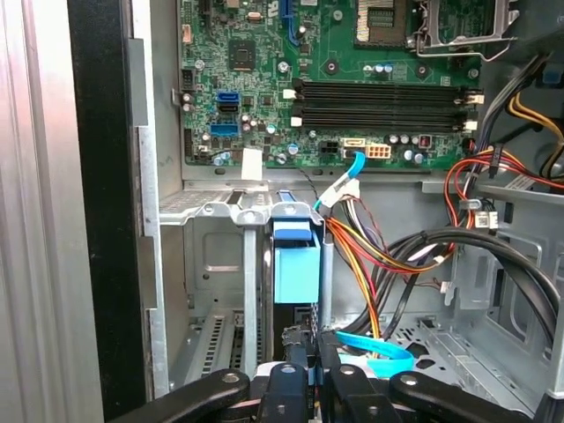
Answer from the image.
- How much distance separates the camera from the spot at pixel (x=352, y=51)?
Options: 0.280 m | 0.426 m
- 0.280 m
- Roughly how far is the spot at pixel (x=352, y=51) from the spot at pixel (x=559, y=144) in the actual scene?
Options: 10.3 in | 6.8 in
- 6.8 in
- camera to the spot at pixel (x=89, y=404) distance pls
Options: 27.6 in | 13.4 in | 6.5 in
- 13.4 in
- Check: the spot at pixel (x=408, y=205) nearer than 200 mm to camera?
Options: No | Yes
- No
